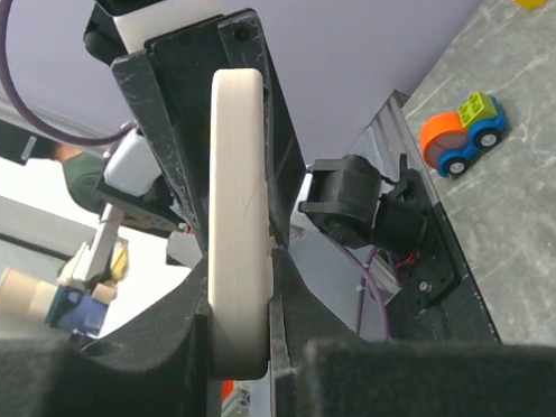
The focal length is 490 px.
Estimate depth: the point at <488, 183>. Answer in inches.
The camera is 20.4in from the point at <488, 183>.
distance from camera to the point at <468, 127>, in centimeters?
Estimated at 52.7cm.
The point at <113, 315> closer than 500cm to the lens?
Yes.
